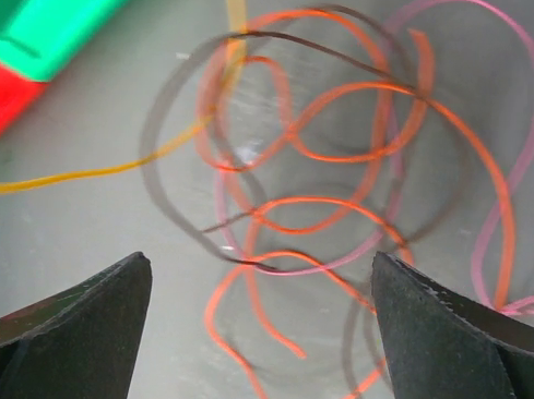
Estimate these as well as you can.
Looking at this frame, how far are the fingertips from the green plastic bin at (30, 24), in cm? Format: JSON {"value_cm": 17}
